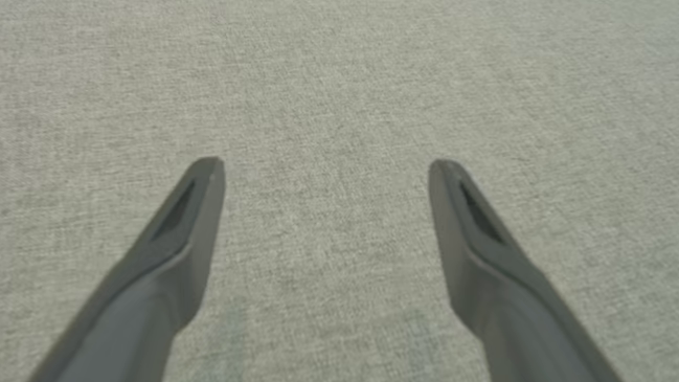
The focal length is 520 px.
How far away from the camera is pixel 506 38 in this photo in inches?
9.88

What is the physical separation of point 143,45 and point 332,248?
0.125 meters

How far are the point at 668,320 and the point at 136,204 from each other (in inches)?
6.27

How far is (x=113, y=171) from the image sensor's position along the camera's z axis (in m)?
0.159

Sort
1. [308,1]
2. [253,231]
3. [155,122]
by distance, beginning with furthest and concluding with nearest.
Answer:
[308,1]
[155,122]
[253,231]

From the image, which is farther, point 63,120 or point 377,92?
point 377,92

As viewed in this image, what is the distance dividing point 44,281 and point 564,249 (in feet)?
0.497

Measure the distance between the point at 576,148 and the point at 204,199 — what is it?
0.517 feet

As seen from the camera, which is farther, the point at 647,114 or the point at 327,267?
the point at 647,114

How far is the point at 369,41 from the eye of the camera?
0.231m

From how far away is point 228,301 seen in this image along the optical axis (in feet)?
0.446

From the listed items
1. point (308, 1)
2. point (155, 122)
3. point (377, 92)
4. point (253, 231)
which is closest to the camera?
point (253, 231)

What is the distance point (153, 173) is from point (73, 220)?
28 mm

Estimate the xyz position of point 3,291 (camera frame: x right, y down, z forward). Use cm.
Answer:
(-8.6, 2.6, 12.8)

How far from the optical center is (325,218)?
0.159 m

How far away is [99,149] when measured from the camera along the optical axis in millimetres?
164

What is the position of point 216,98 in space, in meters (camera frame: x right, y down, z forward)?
(-0.046, -0.035, 0.189)

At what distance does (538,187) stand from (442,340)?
0.237 feet

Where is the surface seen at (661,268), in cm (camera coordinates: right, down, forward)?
(10.1, 2.4, 16.6)

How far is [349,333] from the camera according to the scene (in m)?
0.136

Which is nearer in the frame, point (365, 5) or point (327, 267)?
point (327, 267)

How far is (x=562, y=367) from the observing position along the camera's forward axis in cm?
6.6

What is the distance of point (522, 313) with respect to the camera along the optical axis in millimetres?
74
